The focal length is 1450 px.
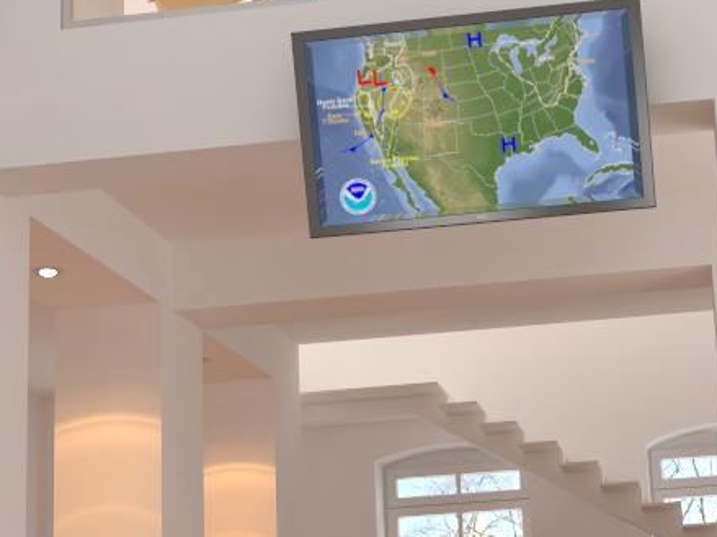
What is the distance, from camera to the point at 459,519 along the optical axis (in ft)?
40.2

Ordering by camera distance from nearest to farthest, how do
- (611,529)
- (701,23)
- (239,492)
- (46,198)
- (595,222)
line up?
(701,23) < (46,198) < (595,222) < (239,492) < (611,529)

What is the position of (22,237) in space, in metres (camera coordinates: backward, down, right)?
(-6.86, -0.13, -1.52)

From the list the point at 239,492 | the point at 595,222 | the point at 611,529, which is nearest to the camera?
the point at 595,222

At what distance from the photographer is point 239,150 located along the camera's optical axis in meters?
6.22

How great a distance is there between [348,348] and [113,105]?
6.44 meters

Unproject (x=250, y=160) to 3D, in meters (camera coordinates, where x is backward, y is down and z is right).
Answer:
(-6.33, -0.45, -0.45)

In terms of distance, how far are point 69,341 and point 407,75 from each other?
352cm

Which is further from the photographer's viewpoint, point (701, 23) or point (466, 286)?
point (466, 286)

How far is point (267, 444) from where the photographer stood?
1047 centimetres

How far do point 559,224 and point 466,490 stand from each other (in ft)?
20.6

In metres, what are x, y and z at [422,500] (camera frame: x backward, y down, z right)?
(-12.38, 1.99, 0.54)

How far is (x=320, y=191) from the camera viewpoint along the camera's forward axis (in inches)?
232

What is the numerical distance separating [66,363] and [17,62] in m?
2.51

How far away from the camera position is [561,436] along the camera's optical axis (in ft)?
39.1

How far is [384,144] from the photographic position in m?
5.85

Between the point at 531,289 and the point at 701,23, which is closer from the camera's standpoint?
the point at 701,23

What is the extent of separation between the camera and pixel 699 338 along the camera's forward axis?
11.9 meters

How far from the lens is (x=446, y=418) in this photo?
1150cm

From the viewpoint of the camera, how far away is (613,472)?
11736 mm

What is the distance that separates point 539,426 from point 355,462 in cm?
160

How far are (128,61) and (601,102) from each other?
2052 mm

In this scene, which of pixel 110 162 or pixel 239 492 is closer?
pixel 110 162
